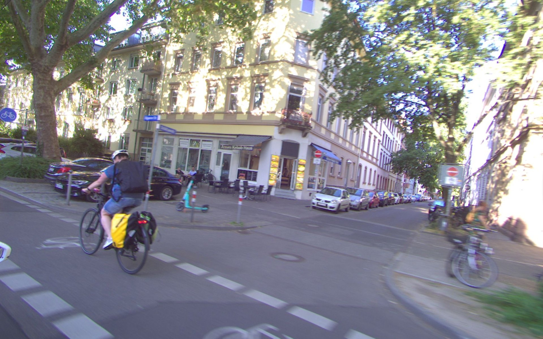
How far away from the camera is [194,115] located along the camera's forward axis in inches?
946

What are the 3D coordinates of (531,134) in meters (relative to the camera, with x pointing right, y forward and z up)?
(11.59, 12.51, 1.84)

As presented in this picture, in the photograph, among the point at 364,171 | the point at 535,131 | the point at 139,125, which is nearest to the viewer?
the point at 535,131

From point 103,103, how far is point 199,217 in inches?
1188

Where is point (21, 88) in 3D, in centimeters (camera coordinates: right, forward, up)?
(-4090, 4548, 1389)

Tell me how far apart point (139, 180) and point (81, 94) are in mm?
39943

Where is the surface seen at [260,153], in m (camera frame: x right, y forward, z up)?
(-0.85, 20.16, 1.65)

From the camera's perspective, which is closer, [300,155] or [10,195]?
[10,195]

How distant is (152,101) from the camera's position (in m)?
26.4

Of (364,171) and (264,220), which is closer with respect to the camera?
(264,220)

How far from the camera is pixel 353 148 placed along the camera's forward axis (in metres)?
30.3

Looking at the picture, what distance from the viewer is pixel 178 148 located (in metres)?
24.9

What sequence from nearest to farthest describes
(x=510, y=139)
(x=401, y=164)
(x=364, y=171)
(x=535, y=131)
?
(x=535, y=131) → (x=510, y=139) → (x=364, y=171) → (x=401, y=164)

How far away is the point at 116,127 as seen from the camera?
99.3ft

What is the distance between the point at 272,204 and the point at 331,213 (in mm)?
3495

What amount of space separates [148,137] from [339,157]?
18696 millimetres

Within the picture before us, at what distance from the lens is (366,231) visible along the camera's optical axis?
10.6m

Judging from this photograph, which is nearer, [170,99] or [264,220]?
[264,220]

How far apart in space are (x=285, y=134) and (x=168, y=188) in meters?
10.2

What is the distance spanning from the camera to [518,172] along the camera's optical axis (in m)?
15.3

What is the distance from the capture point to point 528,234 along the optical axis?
12272mm

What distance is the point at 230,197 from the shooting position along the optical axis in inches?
630

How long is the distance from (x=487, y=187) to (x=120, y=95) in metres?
36.6
